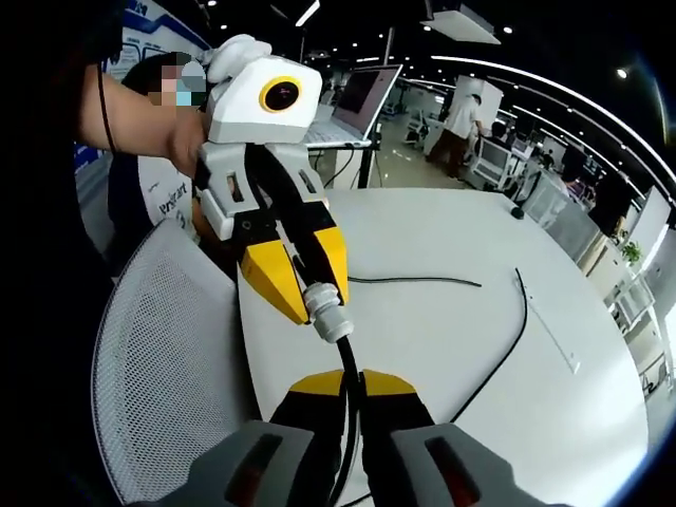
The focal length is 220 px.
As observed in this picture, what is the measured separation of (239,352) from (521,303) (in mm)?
574

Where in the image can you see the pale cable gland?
(331, 314)

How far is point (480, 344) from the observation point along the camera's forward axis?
31.8 cm

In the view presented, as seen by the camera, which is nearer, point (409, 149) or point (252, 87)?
point (252, 87)

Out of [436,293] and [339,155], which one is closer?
[436,293]

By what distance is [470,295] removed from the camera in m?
0.40

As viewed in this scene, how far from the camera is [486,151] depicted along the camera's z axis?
2085 mm

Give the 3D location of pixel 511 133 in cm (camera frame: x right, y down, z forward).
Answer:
(251.8, -198.3, 227.6)

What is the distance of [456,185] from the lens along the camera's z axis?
2855mm

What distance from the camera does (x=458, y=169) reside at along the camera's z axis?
300.4 cm

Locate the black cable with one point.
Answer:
[349,357]

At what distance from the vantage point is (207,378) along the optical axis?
0.21 metres

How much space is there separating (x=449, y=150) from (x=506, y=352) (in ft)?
11.91

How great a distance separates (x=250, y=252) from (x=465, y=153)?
3.78 meters

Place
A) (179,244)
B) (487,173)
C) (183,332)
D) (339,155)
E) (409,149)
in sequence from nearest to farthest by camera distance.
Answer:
(183,332), (179,244), (339,155), (487,173), (409,149)

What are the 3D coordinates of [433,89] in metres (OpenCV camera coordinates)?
(2.083, -4.174, 3.847)

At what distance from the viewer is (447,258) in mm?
469

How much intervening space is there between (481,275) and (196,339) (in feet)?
1.79

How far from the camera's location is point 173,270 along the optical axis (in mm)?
224
